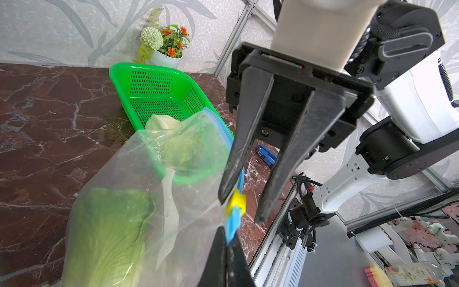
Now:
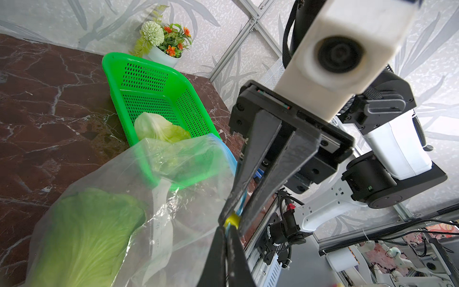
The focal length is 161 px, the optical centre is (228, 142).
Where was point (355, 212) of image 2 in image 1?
[383, 188]
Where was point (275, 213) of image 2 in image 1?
[295, 198]
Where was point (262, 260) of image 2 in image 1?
[285, 245]
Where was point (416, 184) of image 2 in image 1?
[442, 146]
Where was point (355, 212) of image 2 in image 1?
[384, 188]
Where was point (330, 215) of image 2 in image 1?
[350, 193]
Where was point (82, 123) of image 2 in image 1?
[99, 132]
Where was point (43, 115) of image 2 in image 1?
[66, 130]
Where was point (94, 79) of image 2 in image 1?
[105, 91]
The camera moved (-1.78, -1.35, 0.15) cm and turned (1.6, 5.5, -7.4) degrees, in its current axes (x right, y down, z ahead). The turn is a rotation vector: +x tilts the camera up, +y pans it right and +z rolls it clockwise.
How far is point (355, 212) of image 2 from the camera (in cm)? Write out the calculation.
Match in image 1: (384, 188)
Lens distortion: small, but non-square pixels can throw off triangulation
Estimated depth ≈ 69.3 cm
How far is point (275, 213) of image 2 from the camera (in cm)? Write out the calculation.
Match in image 1: (295, 198)
Lens distortion: small, but non-square pixels can throw off triangulation
Estimated depth ≈ 67.0 cm
